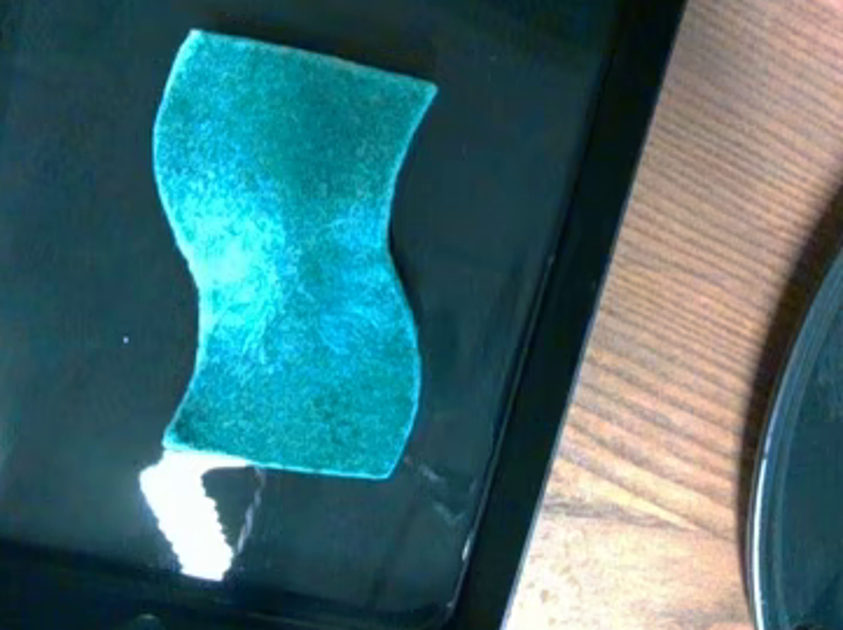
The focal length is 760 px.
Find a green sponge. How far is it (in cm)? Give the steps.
Position in the image: (286, 129)
Endpoints: (275, 467), (298, 53)
Span in pixels = sqrt((298 - 275)^2 + (467 - 53)^2) = 415 px
Actual span ≈ 11.2 cm
Distance = focal length * actual span / span in pixels = 760 * 11.2 / 415 = 20.5 cm
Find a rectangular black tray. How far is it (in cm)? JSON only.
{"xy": [10, 325], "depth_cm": 22.1}
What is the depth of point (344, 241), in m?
0.214
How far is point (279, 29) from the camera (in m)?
0.219
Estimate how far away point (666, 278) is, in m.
0.257
